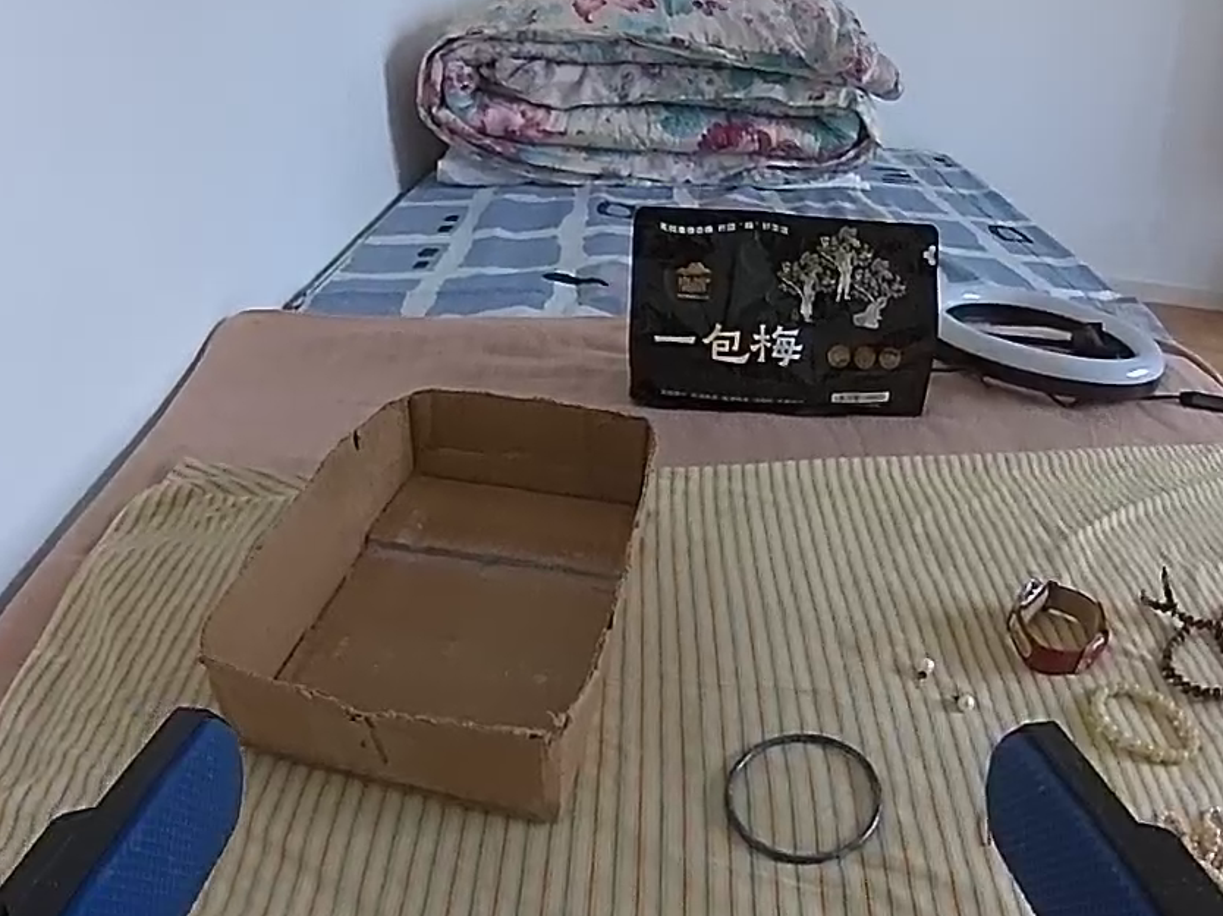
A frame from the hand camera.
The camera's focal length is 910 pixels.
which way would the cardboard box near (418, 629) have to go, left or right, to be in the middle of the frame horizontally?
right

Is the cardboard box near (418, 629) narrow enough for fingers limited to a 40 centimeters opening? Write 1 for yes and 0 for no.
1

